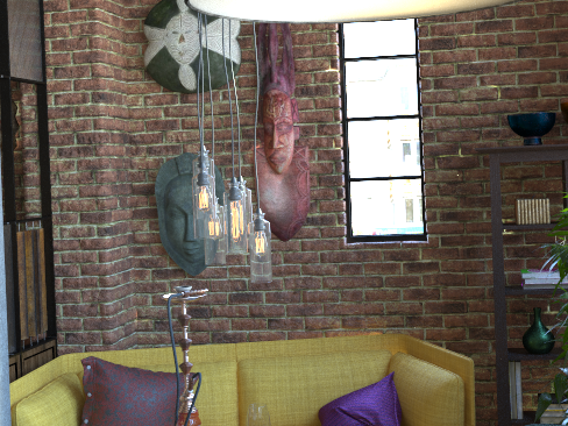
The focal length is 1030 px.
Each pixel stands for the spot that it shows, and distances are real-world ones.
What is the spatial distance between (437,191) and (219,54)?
1.30m

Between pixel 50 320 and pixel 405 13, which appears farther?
pixel 50 320

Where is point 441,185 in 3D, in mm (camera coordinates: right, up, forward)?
(785, 137, 5086)

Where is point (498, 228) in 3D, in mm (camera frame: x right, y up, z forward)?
(989, -71, 4706)

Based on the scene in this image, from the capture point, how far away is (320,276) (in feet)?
17.2

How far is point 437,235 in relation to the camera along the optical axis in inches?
201

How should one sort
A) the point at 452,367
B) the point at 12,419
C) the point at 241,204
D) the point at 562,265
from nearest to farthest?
the point at 241,204
the point at 562,265
the point at 12,419
the point at 452,367

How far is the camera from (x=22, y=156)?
513 centimetres

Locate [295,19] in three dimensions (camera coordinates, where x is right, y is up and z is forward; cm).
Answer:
(2, 32, 170)

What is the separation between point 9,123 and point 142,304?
1.25m

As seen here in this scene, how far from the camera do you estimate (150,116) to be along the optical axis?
5.37m

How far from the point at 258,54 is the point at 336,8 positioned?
349 cm

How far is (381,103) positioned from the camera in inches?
207

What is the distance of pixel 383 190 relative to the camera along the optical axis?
5.27 m

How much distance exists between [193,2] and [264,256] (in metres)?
2.26

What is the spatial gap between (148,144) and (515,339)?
212 cm

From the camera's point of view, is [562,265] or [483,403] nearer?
[562,265]

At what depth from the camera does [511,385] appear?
479 centimetres

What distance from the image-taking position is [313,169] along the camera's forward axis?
5.21 metres

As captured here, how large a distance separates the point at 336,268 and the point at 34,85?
1.77 metres

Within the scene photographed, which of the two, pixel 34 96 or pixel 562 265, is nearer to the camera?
pixel 562 265

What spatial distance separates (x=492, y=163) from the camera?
4.69 meters

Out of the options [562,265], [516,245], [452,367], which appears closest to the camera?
[562,265]
